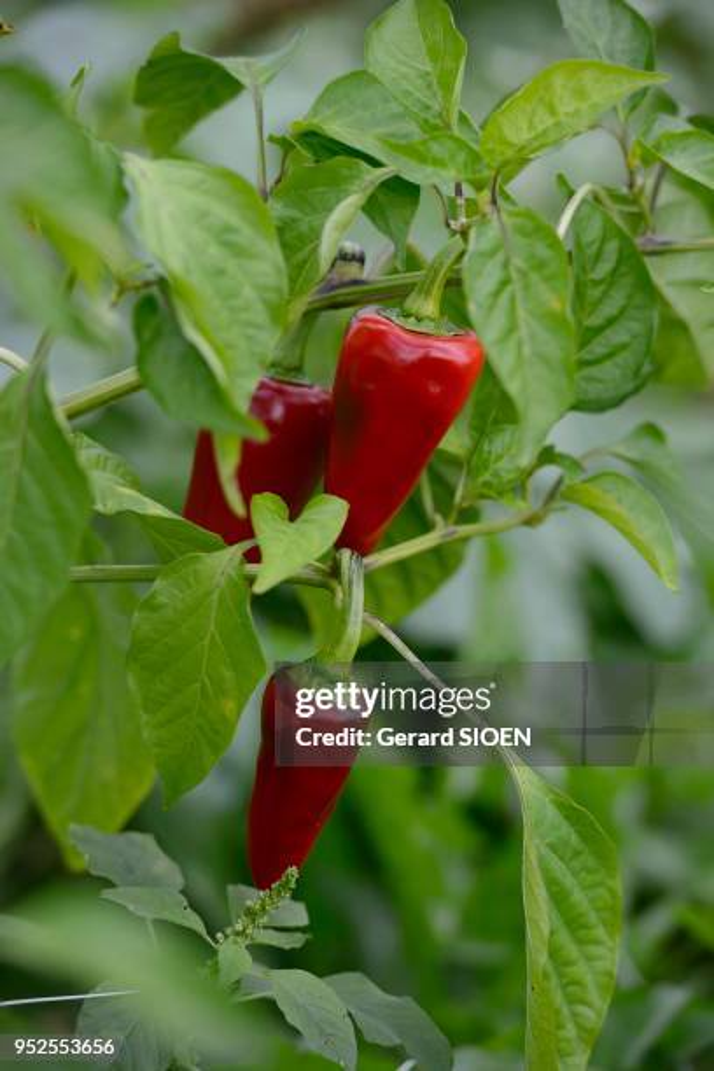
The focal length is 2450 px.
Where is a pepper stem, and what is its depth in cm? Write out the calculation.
Location: (347, 611)
Endpoints: (340, 664), (354, 552)
Apparent size = √((354 - 340)² + (664 - 552)²) = 113 px
True size ≈ 3.5 cm
Distance from the camera = focal length × true size / apparent size = 2450 × 3.5 / 113 = 75.9 cm
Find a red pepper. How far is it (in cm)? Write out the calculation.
Location: (301, 786)
Endpoints: (263, 888), (357, 559)
Apparent size = √((357 - 263)² + (888 - 559)²) = 342 px
True size ≈ 11.3 cm
Distance from the camera = focal length × true size / apparent size = 2450 × 11.3 / 342 = 81.0 cm
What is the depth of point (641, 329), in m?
0.841
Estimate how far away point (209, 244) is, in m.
0.669
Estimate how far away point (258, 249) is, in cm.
67.3
